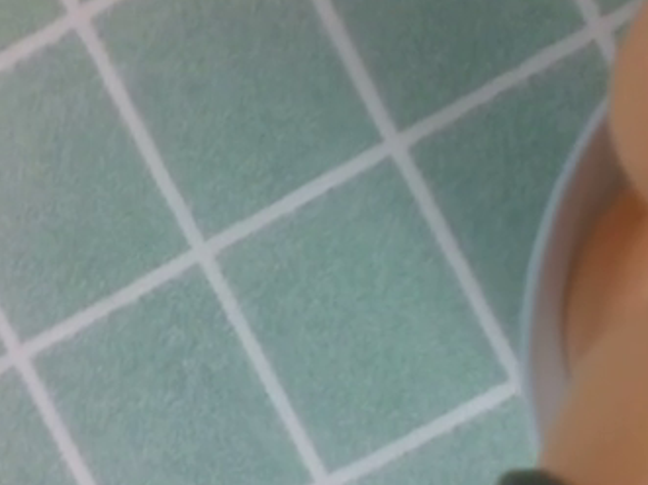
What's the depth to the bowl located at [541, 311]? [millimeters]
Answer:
166 millimeters
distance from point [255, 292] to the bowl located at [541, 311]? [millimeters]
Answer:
64 millimeters
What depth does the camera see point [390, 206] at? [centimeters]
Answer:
21.2 centimeters
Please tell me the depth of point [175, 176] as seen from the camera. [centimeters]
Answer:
21.6 centimeters
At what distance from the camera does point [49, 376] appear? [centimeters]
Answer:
21.7 centimeters
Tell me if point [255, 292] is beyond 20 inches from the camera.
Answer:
no
